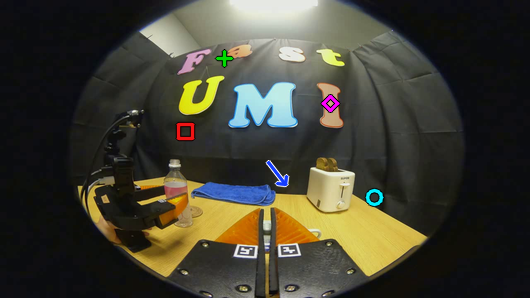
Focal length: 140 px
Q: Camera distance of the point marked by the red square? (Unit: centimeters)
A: 66.3cm
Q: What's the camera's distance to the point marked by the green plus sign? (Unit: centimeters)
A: 72.3cm
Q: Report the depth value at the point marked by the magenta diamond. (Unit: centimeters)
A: 64.1cm
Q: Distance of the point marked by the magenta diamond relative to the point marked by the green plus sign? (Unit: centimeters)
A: 84.7cm
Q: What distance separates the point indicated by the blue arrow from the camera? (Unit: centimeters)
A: 63.6cm
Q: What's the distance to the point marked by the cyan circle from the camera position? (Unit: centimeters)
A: 50.0cm
